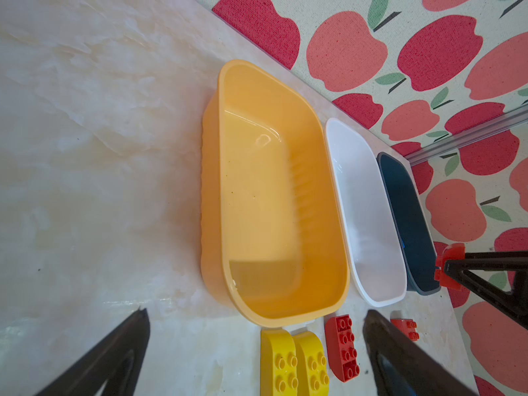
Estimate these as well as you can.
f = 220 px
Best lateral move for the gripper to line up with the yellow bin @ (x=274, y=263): right.
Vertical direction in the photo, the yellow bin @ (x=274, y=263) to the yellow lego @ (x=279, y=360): down.
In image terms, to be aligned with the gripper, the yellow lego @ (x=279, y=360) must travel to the left.
